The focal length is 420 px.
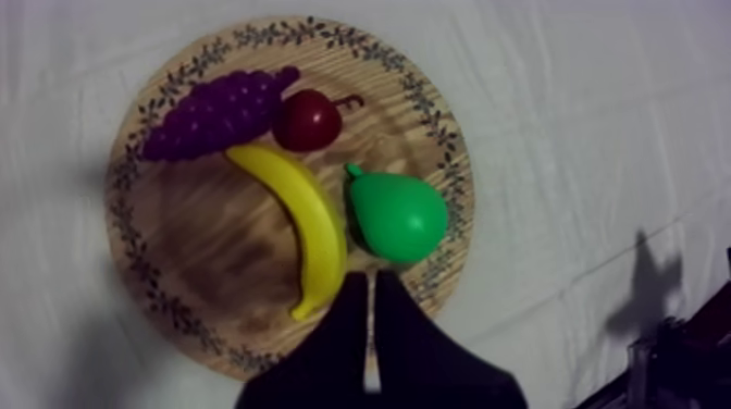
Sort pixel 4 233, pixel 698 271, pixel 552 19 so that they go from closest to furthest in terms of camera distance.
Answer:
pixel 4 233 → pixel 552 19 → pixel 698 271

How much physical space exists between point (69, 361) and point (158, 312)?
0.390ft

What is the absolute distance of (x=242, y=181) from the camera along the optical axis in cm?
34.5

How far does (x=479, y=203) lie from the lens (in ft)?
1.301

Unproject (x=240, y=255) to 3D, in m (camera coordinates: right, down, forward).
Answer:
(-0.105, 0.041, 0.344)

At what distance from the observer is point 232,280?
0.341 meters

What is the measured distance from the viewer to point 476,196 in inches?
15.59

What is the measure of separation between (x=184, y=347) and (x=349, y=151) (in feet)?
0.734

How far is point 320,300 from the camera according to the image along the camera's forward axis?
13.33 inches

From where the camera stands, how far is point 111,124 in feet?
1.051

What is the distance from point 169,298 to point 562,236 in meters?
0.394

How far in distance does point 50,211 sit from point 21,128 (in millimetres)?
90

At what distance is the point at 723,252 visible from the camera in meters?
0.507

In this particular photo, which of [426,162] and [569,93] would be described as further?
[569,93]

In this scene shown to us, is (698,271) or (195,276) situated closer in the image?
(195,276)

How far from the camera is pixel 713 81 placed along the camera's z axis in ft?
1.687

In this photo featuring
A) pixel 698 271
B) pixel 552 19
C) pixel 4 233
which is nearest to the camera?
pixel 4 233

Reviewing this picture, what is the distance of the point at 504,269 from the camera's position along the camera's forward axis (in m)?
0.401

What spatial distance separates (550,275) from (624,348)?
0.176m

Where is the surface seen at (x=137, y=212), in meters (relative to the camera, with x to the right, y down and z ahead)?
(-0.191, 0.005, 0.317)

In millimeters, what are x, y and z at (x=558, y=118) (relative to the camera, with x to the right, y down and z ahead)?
(213, -98, 422)

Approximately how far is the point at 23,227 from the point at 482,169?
0.449 m

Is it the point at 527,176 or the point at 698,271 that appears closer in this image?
the point at 527,176
